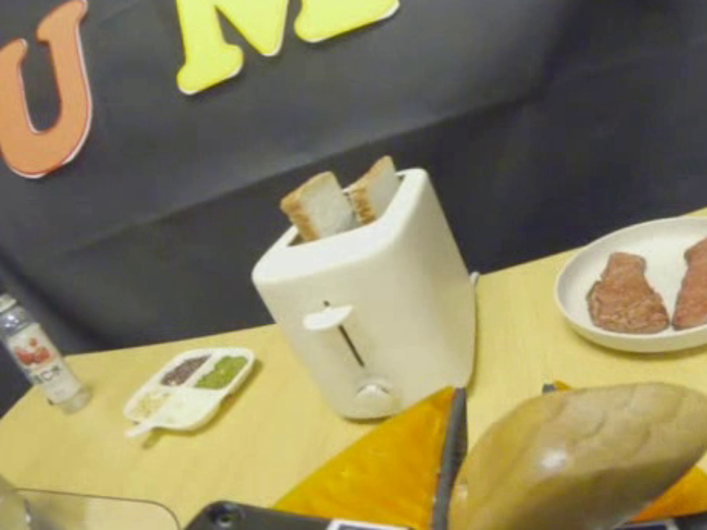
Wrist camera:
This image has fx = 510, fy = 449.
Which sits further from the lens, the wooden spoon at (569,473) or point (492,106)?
It's point (492,106).
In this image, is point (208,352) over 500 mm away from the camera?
Yes.
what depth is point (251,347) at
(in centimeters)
Depth: 61.6 cm.
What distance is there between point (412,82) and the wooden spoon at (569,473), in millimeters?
About 629 mm.
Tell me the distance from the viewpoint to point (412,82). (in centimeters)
I'd say 60.9 cm.
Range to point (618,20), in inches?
I'd say 19.6 in.
